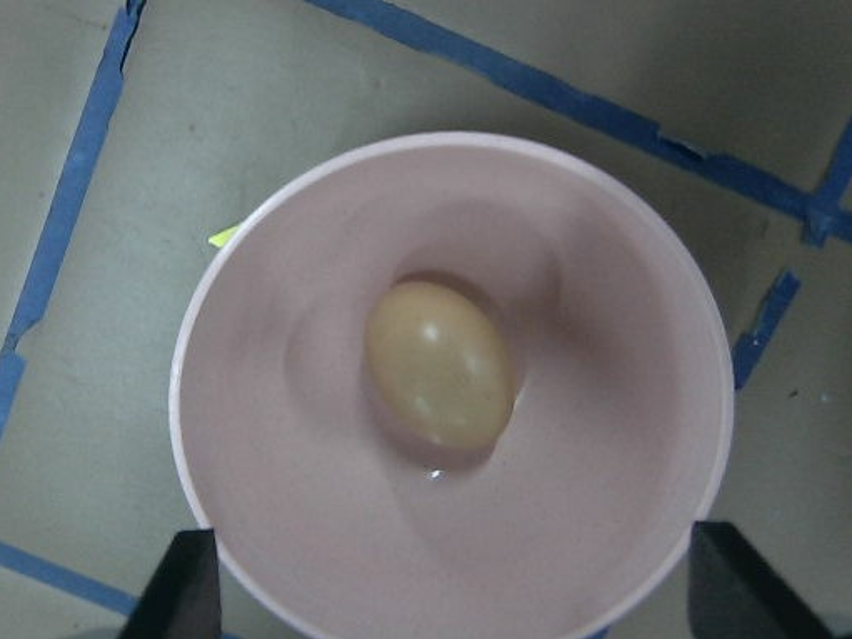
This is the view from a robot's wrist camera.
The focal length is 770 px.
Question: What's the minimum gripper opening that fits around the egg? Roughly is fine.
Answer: 5 centimeters.

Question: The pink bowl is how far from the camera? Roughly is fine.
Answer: 24 centimeters.

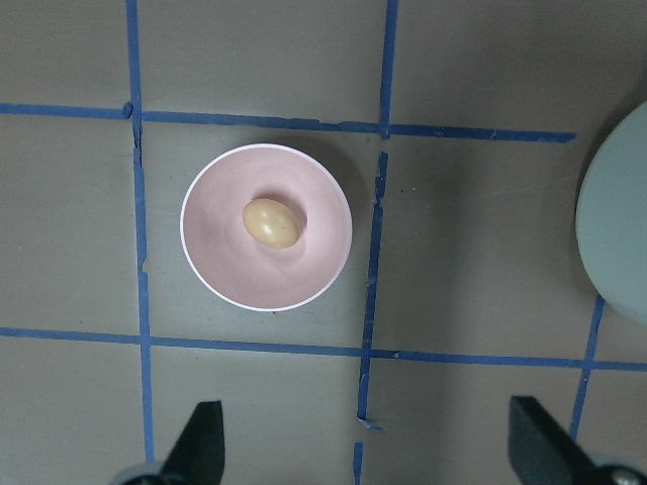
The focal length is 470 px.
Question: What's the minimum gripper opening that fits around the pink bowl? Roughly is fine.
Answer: 15 centimeters.

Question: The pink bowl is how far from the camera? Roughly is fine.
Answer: 46 centimeters.

